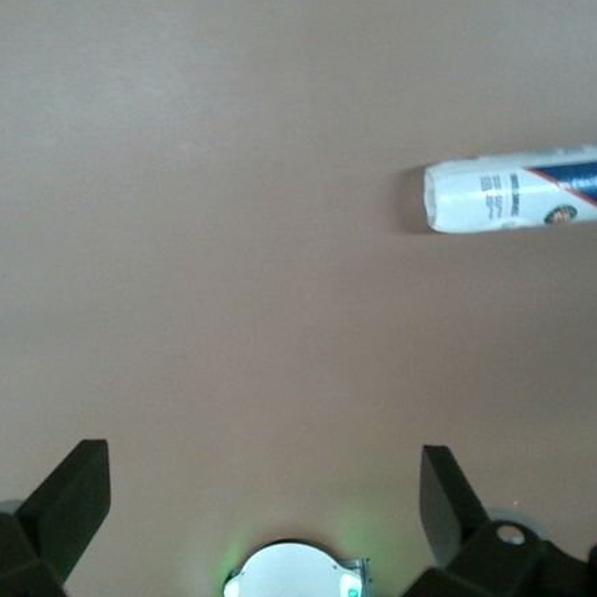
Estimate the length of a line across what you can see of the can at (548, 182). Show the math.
True span: about 7.1 cm
Opposite edges: (545, 150), (553, 225)
Span in the image = sqrt((553 - 545)^2 + (225 - 150)^2) = 75 px
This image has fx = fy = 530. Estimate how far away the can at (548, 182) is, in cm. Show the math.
Distance = focal length * true span / span in the image = 530 * 7.1 / 75 = 50.2 cm
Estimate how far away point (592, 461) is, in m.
0.651
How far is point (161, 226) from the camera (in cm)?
59.0
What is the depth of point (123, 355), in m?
0.639
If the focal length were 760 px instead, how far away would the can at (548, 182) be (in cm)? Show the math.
Distance = focal length * true span / span in the image = 760 * 7.1 / 75 = 71.9 cm
